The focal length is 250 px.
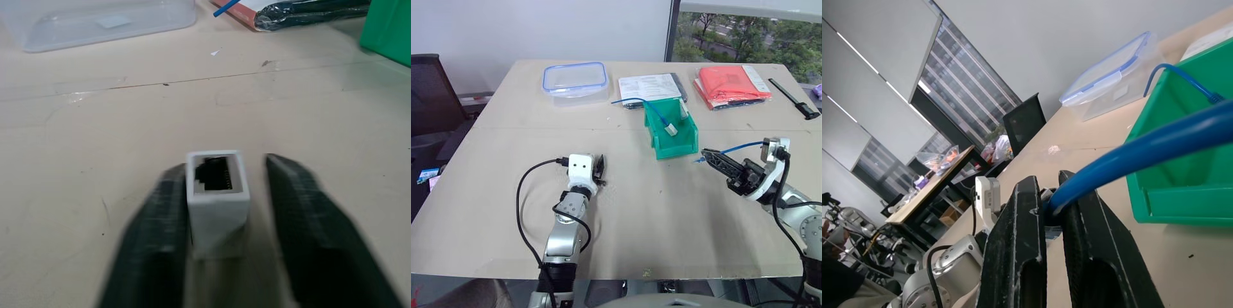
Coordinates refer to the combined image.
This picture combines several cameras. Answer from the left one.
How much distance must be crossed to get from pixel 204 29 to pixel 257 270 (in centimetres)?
25.9

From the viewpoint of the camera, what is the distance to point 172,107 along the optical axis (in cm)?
16.3

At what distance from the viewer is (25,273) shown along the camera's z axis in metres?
0.087

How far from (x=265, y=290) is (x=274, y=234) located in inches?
0.74

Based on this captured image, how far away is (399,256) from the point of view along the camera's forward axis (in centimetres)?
8.5

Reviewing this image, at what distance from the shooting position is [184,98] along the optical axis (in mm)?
172

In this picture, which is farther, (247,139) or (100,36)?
(100,36)

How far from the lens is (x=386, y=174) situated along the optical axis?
0.367 feet

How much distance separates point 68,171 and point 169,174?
2.41 inches

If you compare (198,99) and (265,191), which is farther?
(198,99)

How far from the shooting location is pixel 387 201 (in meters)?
0.102

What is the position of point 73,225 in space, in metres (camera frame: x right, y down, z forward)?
(-0.053, 0.028, 0.100)

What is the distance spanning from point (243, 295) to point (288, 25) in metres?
0.267

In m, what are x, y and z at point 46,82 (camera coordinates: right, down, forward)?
(-0.128, -0.059, 0.202)

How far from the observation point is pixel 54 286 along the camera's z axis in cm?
8.3

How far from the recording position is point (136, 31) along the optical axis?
0.856 feet

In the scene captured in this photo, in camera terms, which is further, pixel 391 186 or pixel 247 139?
pixel 247 139
